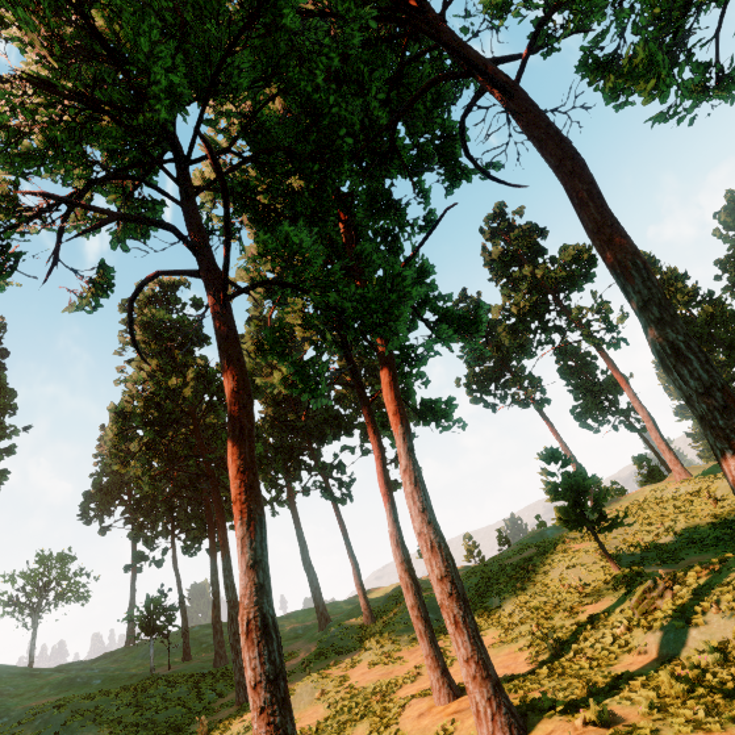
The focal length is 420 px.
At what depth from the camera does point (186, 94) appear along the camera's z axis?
686cm

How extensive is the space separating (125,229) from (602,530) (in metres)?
22.1

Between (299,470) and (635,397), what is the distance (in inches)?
1110

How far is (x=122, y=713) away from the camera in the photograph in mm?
24704

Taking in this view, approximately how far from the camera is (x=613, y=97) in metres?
12.0

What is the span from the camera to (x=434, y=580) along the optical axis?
35.4 feet

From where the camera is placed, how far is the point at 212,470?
28.2 metres

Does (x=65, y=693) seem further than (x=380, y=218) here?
Yes

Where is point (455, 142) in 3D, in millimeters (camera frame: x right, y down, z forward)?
(3196, -8174, 15581)

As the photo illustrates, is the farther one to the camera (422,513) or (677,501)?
(677,501)

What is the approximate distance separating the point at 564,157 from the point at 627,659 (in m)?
13.8

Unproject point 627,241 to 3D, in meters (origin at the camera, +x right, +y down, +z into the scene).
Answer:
(4.95, -2.39, 8.12)

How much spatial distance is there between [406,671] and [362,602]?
519 inches

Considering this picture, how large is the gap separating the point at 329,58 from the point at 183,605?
45.7m

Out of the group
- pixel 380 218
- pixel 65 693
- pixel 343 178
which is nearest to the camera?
pixel 343 178

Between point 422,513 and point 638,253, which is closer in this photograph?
point 638,253

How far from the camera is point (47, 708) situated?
25828 millimetres

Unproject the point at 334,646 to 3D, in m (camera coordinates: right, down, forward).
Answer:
(-2.25, 18.92, 28.02)

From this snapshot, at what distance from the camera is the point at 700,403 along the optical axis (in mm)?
6966

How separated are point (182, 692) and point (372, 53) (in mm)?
35275

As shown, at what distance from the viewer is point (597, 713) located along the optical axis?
28.5ft

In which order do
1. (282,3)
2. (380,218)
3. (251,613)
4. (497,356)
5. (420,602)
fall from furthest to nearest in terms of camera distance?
1. (497,356)
2. (420,602)
3. (380,218)
4. (282,3)
5. (251,613)

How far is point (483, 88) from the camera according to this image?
10.9m
